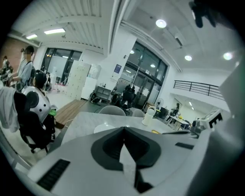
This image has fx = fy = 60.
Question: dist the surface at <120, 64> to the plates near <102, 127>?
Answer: about 3.26 m

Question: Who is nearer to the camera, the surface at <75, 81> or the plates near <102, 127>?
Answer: the plates near <102, 127>

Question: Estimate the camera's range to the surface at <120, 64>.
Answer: about 2.86 m

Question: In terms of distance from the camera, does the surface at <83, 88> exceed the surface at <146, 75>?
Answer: nope

